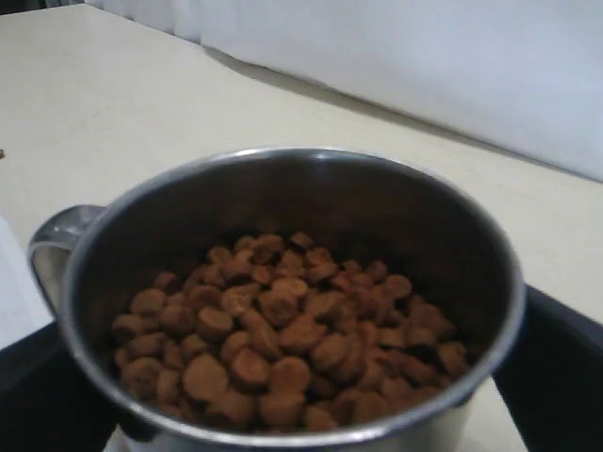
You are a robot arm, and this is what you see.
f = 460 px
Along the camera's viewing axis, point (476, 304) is 9.9 centimeters out.
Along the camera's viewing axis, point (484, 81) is 29.7 centimeters out.
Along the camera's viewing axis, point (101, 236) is 9.7 centimeters out.
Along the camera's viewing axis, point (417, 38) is 31.3 centimeters out.
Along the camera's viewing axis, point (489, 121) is 30.7 centimeters out.
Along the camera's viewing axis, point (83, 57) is 48.9 centimeters out.
